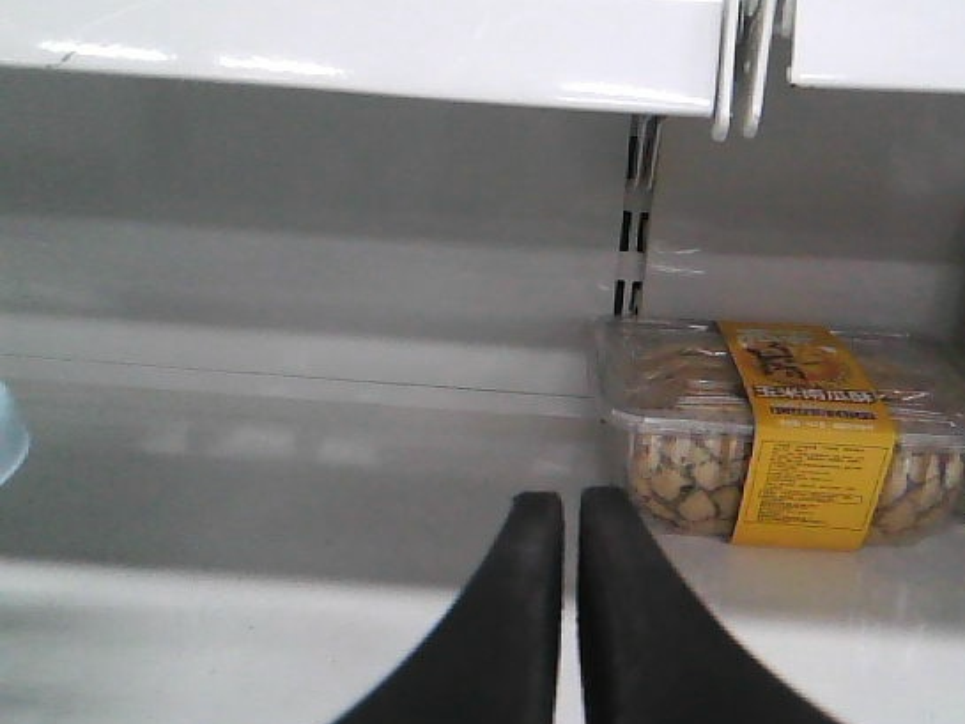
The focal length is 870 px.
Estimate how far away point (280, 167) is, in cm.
57.8
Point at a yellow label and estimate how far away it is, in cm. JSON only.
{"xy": [824, 427], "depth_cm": 45.4}
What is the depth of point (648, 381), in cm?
50.2
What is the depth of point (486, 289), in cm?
60.1
